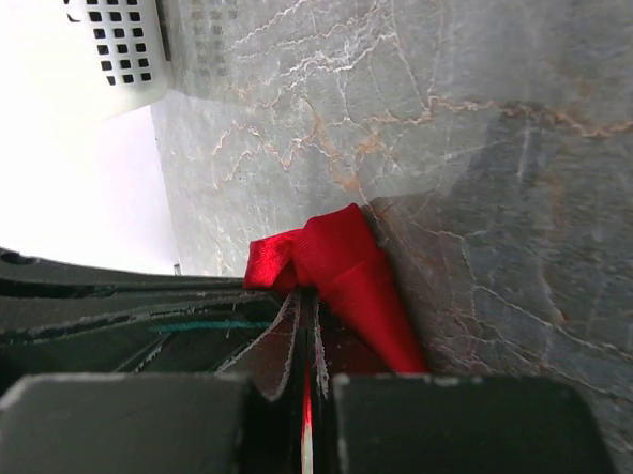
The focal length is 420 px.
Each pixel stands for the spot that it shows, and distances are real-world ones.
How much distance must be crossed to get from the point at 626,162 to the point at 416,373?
0.239ft

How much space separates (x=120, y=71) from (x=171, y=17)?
0.181 ft

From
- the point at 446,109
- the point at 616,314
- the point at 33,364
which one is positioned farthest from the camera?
the point at 33,364

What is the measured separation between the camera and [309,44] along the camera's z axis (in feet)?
0.435

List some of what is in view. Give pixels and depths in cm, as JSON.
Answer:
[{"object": "napkin", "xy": [332, 263], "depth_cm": 12.3}]

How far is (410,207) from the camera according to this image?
10.5 centimetres

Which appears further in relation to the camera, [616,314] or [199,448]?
[616,314]

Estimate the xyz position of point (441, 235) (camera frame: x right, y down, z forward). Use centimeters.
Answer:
(2.9, 0.0, 9.7)

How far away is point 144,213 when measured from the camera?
0.651 metres

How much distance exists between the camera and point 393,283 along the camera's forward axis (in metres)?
0.119

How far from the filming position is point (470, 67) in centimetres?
8.0

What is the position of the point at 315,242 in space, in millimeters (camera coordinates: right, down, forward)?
(0, 2, 125)

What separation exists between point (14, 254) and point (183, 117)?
0.786 ft

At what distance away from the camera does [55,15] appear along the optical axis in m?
0.274

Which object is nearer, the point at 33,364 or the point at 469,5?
the point at 469,5

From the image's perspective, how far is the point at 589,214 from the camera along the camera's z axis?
6.6cm

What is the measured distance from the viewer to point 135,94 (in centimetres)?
32.4

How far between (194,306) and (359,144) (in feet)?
0.228
